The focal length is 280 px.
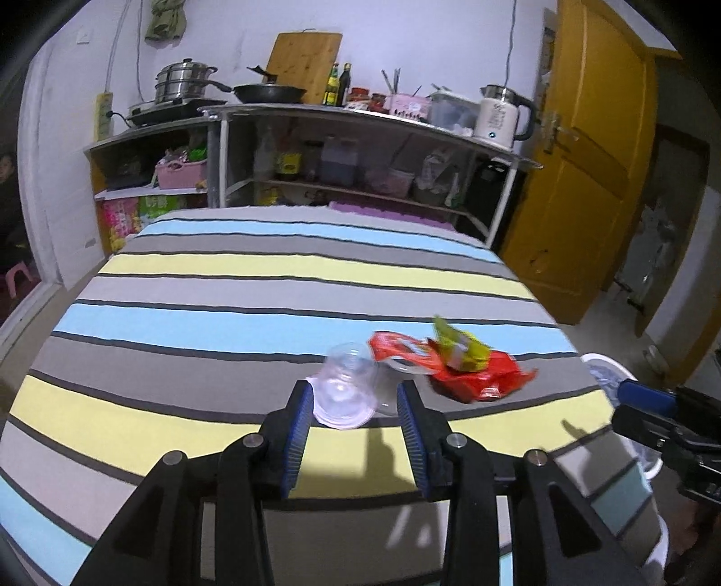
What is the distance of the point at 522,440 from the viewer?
16.4cm

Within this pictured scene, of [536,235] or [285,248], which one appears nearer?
[285,248]

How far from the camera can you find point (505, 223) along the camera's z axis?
1035 mm

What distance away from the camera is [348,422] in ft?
0.533

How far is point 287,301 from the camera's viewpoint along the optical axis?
0.803 feet

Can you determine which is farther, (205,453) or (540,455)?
(205,453)

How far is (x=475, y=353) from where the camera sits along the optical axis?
0.183 meters

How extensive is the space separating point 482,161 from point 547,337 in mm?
1196

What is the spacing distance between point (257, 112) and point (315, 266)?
2.798ft

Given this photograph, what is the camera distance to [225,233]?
331 millimetres

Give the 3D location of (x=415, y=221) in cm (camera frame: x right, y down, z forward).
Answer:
(24.1, -38.9, 110.0)

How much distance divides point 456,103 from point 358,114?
0.458 m

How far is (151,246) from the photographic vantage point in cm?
28.5

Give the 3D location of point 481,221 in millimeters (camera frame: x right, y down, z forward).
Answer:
(539, -406, 1074)

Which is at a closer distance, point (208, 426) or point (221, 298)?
point (208, 426)

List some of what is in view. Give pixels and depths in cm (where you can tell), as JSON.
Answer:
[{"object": "red lid", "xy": [401, 356], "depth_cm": 14.8}, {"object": "yellow-green packet", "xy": [460, 345], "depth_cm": 18.9}, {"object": "yellow door", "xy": [586, 180]}, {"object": "red wrapper", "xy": [478, 381], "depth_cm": 18.2}]

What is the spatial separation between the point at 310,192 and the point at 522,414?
1.221 metres

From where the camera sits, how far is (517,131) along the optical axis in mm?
735
